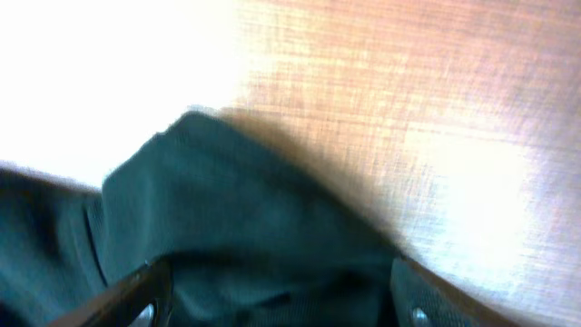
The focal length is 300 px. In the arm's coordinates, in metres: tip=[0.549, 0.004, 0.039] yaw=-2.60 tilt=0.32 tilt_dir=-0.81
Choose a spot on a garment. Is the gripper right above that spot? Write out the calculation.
Garment: at (281, 260)
Spot straight below the gripper: (292, 240)
Gap right in the image: about -0.004 m
Gap up in the image: about -0.009 m
Image right, in the arm's axes = (cos(yaw), sin(yaw)) = (cos(-2.60), sin(-2.60)) = (-0.857, -0.516)
Image up, in the arm's axes = (-sin(yaw), cos(yaw)) = (0.516, -0.857)
Move = gap right * image right + gap up * image up = -0.004 * (-0.857, -0.516) + (-0.009) * (0.516, -0.857) = (-0.001, 0.010) m
Goal = tip + move = (0.549, 0.004) + (-0.001, 0.010) = (0.548, 0.014) m
Distance to move = sqrt((-0.001)^2 + 0.010^2) = 0.010 m
Lined up (within 0.02 m)? 0.010 < 0.02, so yes
